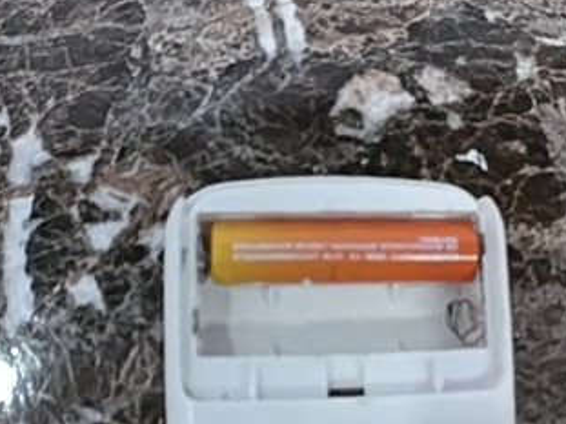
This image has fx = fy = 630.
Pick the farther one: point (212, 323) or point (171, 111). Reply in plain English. I think point (171, 111).
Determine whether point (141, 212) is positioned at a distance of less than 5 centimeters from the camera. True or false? false
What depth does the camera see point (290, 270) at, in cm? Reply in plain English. Depth: 9.1 centimeters.
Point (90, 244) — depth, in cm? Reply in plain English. Approximately 10.9 centimeters.
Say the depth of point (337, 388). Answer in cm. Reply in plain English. I'd say 8.7 centimeters.
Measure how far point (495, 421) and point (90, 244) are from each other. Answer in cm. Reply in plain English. Roughly 7.5 centimeters.
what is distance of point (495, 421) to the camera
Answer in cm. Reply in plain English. Depth: 8.6 centimeters.
